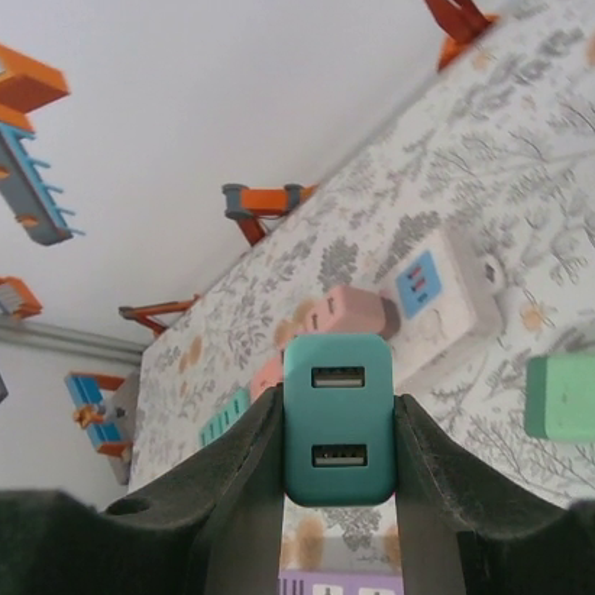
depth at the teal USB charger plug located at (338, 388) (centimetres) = 13
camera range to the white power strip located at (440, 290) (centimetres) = 34
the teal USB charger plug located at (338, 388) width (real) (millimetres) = 24
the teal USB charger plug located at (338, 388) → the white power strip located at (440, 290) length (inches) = 9
